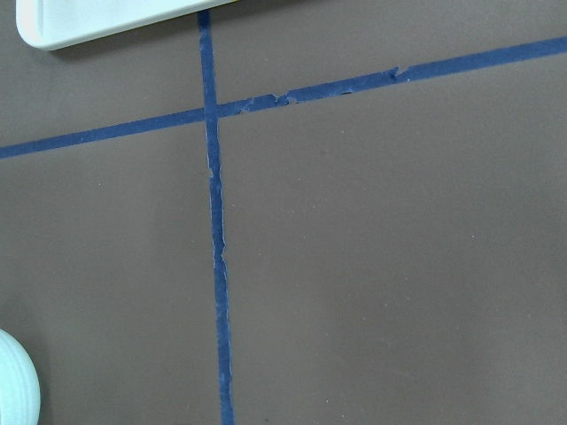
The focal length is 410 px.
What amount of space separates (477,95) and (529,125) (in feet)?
0.113

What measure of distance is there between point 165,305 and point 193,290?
0.025m

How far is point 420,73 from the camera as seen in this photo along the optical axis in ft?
0.852

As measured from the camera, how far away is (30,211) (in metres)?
0.341

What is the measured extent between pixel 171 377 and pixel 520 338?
228mm

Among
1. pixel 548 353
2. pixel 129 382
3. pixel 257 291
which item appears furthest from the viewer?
pixel 129 382

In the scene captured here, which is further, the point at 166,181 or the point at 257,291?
the point at 166,181

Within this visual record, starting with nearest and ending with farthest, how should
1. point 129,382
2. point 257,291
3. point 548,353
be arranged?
point 548,353
point 257,291
point 129,382

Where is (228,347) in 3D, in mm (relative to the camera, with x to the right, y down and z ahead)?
(-39, 94, 282)

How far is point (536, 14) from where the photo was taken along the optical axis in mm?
243

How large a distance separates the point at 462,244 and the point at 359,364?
97 mm

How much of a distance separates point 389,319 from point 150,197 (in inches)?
7.55

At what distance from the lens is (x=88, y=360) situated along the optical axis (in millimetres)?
313

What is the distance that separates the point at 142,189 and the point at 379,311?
19.3cm

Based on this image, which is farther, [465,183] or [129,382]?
[129,382]

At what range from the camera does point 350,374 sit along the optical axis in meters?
0.258

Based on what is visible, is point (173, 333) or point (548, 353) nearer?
point (548, 353)

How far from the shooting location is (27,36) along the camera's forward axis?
1.116ft

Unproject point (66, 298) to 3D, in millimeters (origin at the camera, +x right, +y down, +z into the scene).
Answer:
(-173, 69, 324)

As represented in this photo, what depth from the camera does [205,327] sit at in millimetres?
288

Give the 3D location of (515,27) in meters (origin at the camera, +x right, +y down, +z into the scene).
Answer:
(0.139, -0.111, 0.246)

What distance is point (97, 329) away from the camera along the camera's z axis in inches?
12.33

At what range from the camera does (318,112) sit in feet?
0.908
